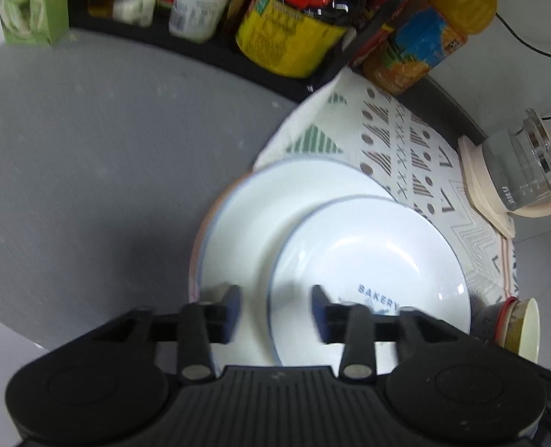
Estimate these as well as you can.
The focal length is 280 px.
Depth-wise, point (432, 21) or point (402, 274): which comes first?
point (402, 274)
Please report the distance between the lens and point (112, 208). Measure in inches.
6.9
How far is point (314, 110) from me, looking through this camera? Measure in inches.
9.4
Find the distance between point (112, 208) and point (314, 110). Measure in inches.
7.6
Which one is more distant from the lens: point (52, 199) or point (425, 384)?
point (52, 199)
